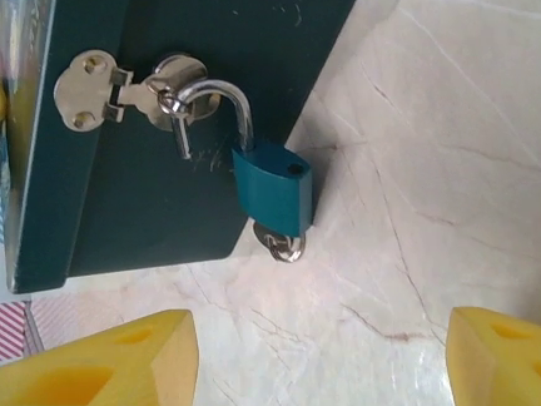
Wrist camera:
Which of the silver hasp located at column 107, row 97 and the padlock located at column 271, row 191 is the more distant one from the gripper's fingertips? silver hasp
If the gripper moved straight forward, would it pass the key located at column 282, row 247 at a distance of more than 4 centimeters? No.
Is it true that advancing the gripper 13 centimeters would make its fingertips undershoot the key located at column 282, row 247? No.
